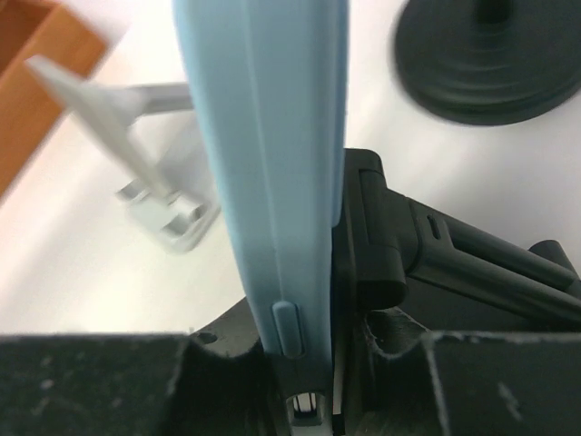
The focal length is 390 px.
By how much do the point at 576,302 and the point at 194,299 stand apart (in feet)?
0.613

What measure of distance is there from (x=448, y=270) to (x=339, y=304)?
4.0 centimetres

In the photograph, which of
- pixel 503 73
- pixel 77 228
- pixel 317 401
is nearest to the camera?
pixel 317 401

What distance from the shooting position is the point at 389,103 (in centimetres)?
22.7

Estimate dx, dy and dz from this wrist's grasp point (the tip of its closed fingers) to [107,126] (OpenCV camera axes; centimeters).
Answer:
(-9.3, -5.9, 3.6)

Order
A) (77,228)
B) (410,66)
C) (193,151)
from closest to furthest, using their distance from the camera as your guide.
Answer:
(410,66) → (193,151) → (77,228)

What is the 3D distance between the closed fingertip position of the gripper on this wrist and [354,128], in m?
0.111

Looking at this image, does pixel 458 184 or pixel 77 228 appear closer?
pixel 458 184

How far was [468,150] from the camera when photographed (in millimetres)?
197

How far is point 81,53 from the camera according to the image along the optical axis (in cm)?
35.3

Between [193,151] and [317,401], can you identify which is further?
[193,151]

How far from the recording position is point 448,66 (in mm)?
205

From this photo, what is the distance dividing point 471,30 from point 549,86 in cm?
5.3

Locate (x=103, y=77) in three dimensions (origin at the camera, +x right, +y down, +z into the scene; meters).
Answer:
(-0.163, -0.123, 0.356)

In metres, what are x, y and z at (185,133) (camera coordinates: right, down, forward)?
(-0.073, -0.059, 0.283)

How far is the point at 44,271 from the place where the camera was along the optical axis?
0.964 feet

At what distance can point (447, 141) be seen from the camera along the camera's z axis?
0.204m

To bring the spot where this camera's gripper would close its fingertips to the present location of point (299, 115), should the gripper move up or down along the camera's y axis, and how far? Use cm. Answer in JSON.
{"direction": "up", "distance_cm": 2.9}

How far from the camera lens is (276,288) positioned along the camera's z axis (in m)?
0.063

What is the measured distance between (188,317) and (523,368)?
21.7 centimetres

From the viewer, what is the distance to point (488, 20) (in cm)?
19.8

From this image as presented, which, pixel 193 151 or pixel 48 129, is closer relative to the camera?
pixel 193 151

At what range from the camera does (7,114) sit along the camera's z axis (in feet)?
1.086

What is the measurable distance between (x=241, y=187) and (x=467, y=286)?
0.264 ft

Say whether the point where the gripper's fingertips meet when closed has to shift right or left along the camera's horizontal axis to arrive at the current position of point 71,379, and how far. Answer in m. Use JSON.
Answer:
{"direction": "left", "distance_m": 0.028}

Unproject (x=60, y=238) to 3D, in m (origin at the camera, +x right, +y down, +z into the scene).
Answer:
(-0.168, 0.015, 0.300)

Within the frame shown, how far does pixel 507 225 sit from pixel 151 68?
296mm
